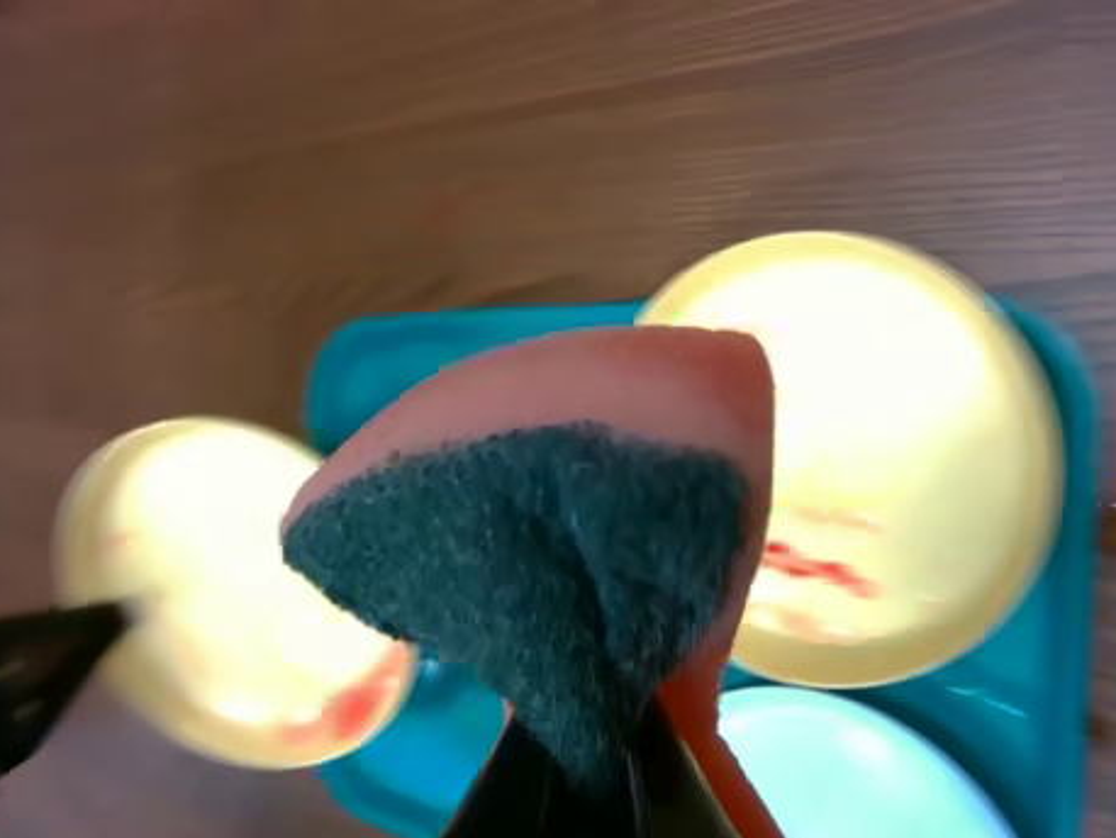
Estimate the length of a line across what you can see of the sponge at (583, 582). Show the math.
Physical size ≈ 3.5 cm
Edges: (480, 674), (724, 457)
Size in pixels = √((724 - 480)² + (674 - 457)²) = 327 px
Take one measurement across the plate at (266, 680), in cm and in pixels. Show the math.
Physical size ≈ 18.2 cm
Edges: (141, 429), (306, 763)
Size in pixels = √((306 - 141)² + (763 - 429)²) = 373 px
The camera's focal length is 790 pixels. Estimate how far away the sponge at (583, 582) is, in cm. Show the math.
Distance from the camera = focal length × physical size / size in pixels = 790 × 3.5 / 327 = 8.5 cm
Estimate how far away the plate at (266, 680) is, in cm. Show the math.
Distance from the camera = focal length × physical size / size in pixels = 790 × 18.2 / 373 = 38.5 cm
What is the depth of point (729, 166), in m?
0.363
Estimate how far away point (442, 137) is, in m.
0.451
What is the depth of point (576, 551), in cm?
8.3
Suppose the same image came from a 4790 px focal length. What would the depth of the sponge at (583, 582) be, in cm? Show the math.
Distance from the camera = focal length × physical size / size in pixels = 4790 × 3.5 / 327 = 51.3 cm
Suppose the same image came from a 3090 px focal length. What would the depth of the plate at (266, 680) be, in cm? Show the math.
Distance from the camera = focal length × physical size / size in pixels = 3090 × 18.2 / 373 = 150.8 cm
